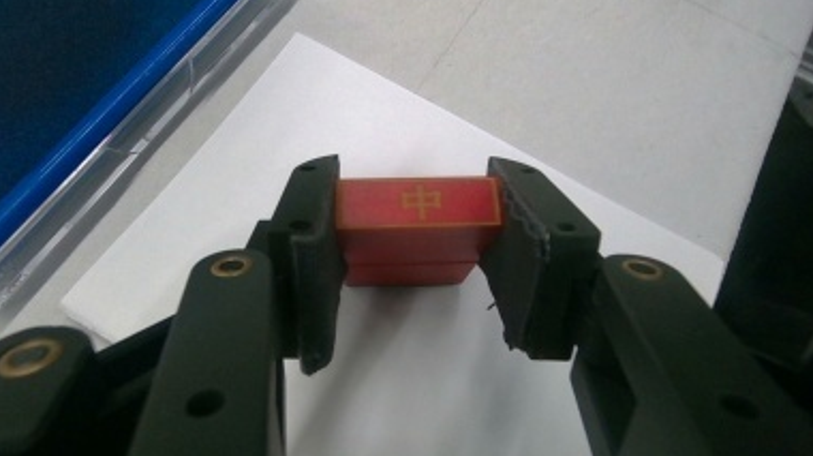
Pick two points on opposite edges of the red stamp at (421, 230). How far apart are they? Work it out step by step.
True span ≈ 2.8 cm
Edge pixels: (339, 233), (497, 229)
Span in the image = √((497 − 339)² + (233 − 229)²) = 158 px
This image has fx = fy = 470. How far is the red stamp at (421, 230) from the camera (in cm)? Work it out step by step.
Distance from the camera = focal length × true span ÷ span in the image = 470 × 2.8 ÷ 158 = 8.3 cm
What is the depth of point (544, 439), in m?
0.116
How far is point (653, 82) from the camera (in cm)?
15.7
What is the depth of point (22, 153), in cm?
11.9
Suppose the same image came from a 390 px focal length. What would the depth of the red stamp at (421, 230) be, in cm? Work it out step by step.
Distance from the camera = focal length × true span ÷ span in the image = 390 × 2.8 ÷ 158 = 6.9 cm
